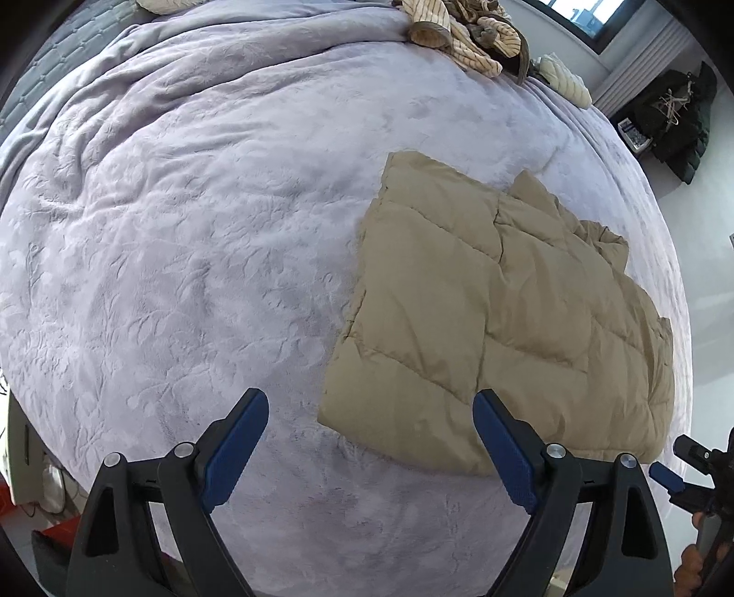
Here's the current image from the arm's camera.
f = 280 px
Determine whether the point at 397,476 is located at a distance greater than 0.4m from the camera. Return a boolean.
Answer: False
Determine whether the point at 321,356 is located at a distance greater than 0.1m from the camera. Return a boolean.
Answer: True
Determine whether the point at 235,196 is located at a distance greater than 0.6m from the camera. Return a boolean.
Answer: False
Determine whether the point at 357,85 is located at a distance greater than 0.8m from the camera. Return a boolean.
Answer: False
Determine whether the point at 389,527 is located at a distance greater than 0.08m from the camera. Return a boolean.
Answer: True
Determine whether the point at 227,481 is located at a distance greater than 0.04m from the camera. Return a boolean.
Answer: True
